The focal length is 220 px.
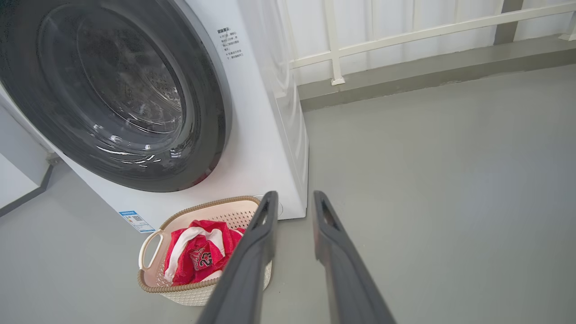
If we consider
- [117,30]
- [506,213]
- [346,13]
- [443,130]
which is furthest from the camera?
[346,13]

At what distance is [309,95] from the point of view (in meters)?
1.262

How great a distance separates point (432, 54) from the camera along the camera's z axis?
122.7 centimetres

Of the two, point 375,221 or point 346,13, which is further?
point 346,13

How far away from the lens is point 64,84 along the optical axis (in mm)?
469

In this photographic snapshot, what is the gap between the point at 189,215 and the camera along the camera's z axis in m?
0.631

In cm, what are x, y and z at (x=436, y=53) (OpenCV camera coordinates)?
(84.6, -72.7, 122.2)

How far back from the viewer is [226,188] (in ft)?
1.959

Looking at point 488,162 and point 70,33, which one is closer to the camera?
point 70,33

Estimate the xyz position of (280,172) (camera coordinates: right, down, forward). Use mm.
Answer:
(-18, -22, 546)

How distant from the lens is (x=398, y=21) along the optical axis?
111.1cm

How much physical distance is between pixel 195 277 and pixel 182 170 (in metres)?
0.258

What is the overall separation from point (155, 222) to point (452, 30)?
162.9 cm

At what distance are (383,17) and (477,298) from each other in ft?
4.192

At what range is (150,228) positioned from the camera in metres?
0.765

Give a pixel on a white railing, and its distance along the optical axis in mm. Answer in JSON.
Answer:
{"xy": [406, 38], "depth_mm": 1133}

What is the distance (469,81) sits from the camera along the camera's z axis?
1089 mm

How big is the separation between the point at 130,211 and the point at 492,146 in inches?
47.63
